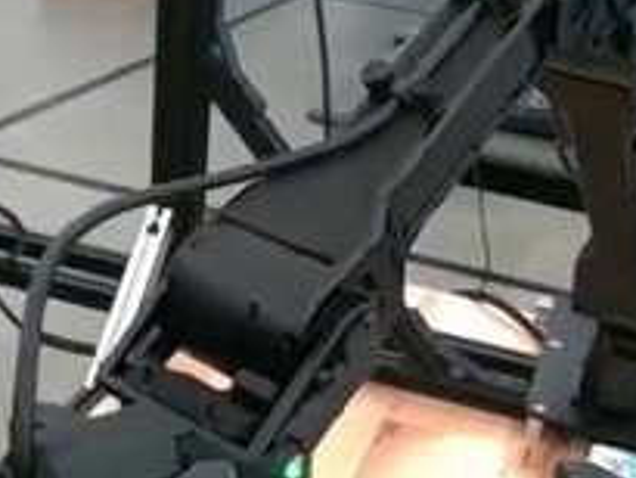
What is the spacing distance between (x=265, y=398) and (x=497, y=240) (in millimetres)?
2729

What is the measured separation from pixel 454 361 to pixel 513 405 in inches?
2.28

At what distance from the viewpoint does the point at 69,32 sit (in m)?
4.695

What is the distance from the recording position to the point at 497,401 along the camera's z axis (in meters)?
0.768

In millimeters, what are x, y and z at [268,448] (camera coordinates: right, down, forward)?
(-17, 72, 340)

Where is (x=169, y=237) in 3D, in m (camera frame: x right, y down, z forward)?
(-0.118, 0.000, 0.795)

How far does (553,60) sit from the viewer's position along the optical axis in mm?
511

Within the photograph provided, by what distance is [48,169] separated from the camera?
324.7cm

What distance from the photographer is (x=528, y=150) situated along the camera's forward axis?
1.167 metres

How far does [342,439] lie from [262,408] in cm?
38.6

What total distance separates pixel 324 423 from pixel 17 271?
0.596m

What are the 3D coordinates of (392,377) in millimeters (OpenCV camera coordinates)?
(59, 111, 792)

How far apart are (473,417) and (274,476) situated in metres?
0.448

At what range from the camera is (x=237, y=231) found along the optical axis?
371 millimetres

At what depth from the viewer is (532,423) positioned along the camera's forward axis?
2.466 feet

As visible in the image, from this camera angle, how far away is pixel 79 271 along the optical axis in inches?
35.12

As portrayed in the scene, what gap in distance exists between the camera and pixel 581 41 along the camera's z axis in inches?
18.35
